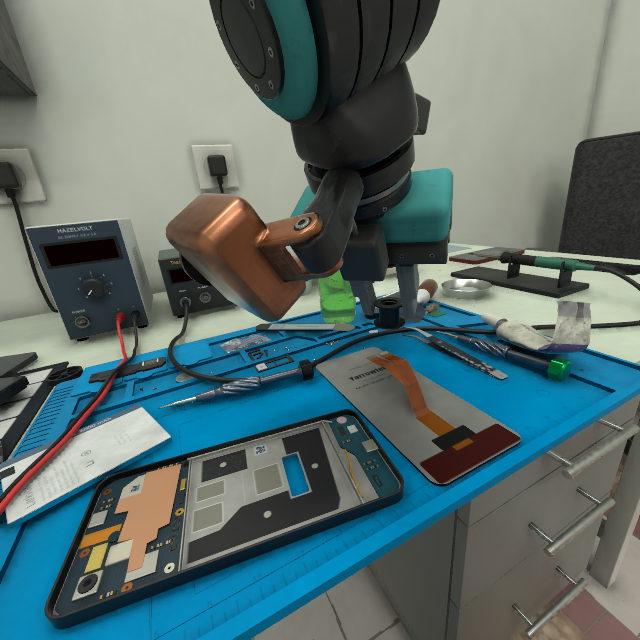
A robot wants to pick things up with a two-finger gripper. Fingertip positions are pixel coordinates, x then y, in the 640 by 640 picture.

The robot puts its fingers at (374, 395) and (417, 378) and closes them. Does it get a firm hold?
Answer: Yes

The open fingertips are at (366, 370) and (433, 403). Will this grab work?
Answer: Yes

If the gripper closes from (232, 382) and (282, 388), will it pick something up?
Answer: No

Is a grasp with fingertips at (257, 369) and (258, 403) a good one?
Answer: Yes

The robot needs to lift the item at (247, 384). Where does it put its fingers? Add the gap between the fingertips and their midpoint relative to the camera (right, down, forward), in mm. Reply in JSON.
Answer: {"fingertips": [[257, 371], [270, 396]], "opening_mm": 46, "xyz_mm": [-49, 55, 272]}

